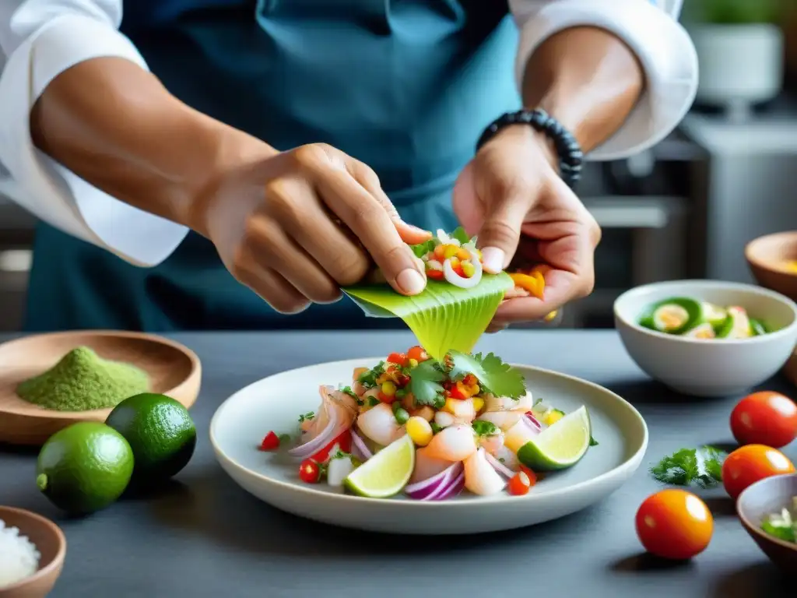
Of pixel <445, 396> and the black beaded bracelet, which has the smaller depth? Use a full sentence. Between pixel <445, 396> and the black beaded bracelet, the one closer to the camera is pixel <445, 396>.
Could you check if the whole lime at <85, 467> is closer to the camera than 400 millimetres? no
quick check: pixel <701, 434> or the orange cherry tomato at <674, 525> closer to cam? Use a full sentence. Of the orange cherry tomato at <674, 525> and pixel <701, 434>, the one nearer the lens is the orange cherry tomato at <674, 525>.
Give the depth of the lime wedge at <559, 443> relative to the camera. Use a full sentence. As far as I can tell, the lime wedge at <559, 443> is 1007 millimetres from the camera.
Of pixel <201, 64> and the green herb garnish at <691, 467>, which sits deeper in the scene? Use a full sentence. Of pixel <201, 64> and the green herb garnish at <691, 467>, the one sitting further away is pixel <201, 64>.
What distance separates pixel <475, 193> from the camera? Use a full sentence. The depth of pixel <475, 193> is 1234 millimetres.
